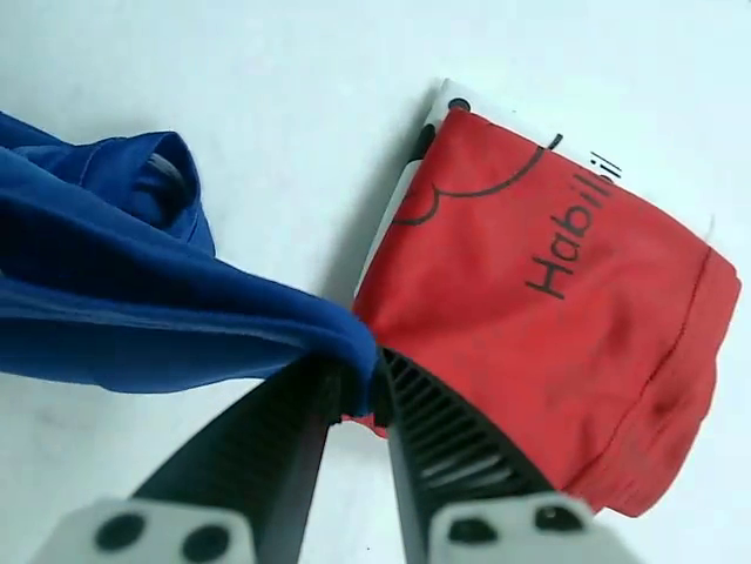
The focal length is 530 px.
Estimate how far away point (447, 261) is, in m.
0.215
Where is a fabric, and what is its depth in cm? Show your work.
Position in the image: (556, 299)
Edges: (393, 220), (709, 404)
Span in the image = √((709 − 393)² + (404 − 220)²) = 366 px
True span ≈ 15.9 cm
Depth = focal length × true span ÷ span in the image = 530 × 15.9 ÷ 366 = 23.0 cm
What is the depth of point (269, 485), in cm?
8.6
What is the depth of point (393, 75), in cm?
26.1
